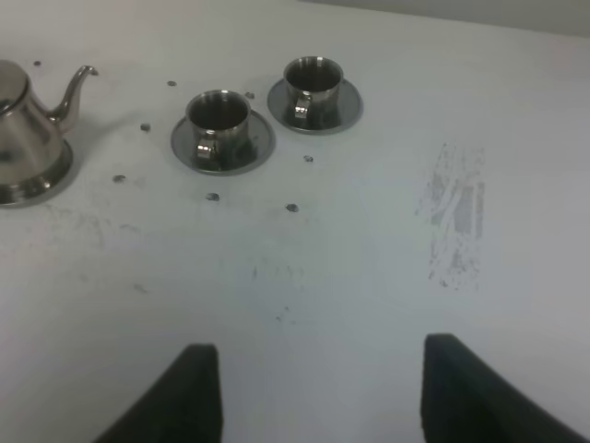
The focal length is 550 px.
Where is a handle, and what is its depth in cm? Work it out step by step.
Pixel: (301, 106)
Edges: (298, 118), (306, 95)
Size in the image = √((306 - 298)² + (118 - 95)²) = 24 px
True size ≈ 2.3 cm
Depth = focal length × true size / size in the image = 550 × 2.3 / 24 = 52.7 cm
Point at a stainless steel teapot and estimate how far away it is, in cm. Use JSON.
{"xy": [35, 156], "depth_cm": 46.5}
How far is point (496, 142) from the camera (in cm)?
52.9
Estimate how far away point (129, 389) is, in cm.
36.9
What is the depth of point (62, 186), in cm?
48.8
